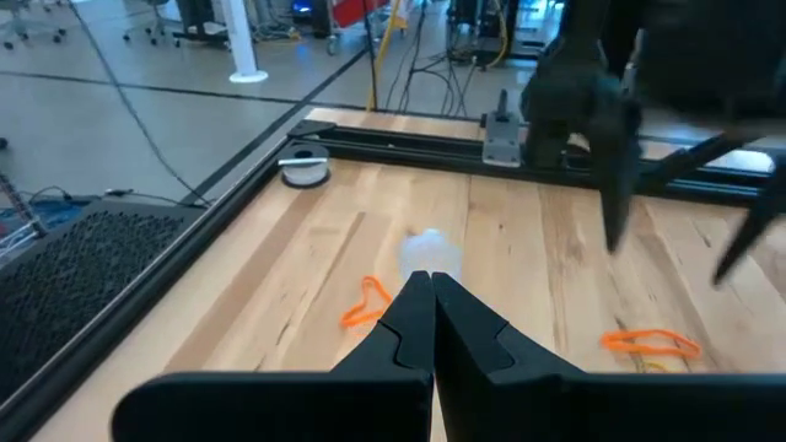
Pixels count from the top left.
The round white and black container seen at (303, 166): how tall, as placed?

approx. 3.0cm

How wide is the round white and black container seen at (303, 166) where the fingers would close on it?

approx. 6.3cm

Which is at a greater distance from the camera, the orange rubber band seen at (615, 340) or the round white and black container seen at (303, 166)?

the round white and black container

